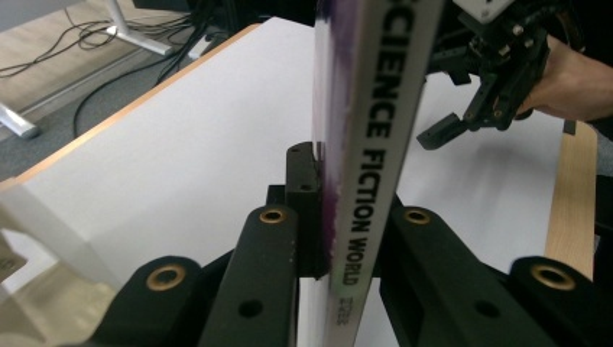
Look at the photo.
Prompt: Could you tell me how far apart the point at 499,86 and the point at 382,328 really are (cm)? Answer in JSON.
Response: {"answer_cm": 23.0}

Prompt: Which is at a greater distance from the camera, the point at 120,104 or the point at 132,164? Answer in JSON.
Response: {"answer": "point at 120,104"}

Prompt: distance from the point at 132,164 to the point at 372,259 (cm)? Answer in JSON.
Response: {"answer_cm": 36.9}

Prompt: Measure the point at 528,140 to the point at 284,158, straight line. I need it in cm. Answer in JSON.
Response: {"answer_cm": 30.9}

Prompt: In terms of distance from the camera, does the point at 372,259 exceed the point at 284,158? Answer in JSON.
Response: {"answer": false}

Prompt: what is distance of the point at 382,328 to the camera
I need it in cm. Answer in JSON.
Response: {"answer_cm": 25.2}

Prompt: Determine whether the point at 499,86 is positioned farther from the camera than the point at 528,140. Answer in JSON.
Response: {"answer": false}

